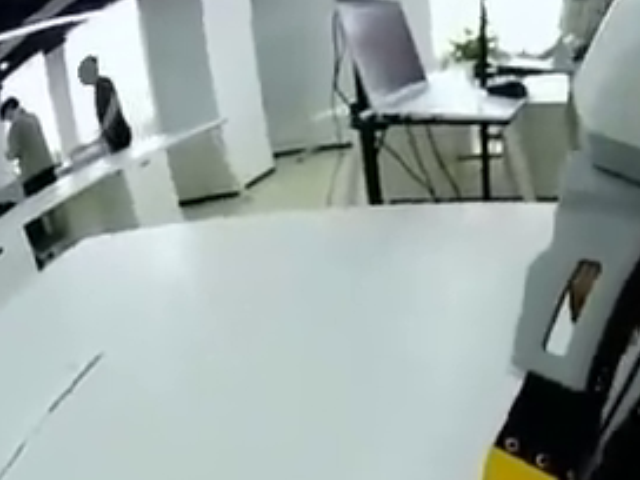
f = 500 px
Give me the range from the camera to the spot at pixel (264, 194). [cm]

approximately 426.3 centimeters

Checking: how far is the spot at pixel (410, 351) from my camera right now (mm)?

approximately 456 millimeters

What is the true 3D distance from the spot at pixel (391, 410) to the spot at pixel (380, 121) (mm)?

approximately 616 millimeters

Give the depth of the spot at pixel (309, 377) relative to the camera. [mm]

approximately 458 millimeters

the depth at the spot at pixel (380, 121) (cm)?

approximately 89.1 centimeters

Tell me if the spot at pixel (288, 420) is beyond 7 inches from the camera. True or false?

true

